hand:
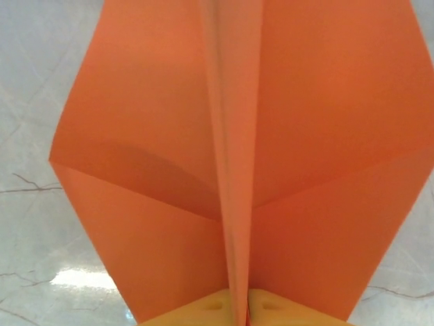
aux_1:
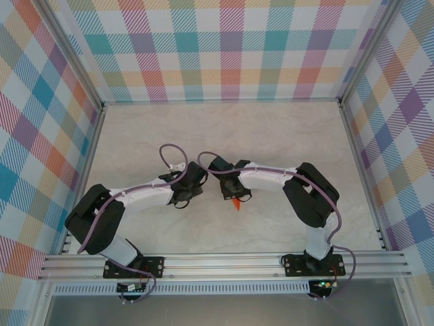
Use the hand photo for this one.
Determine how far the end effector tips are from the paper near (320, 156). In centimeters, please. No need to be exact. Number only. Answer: 5
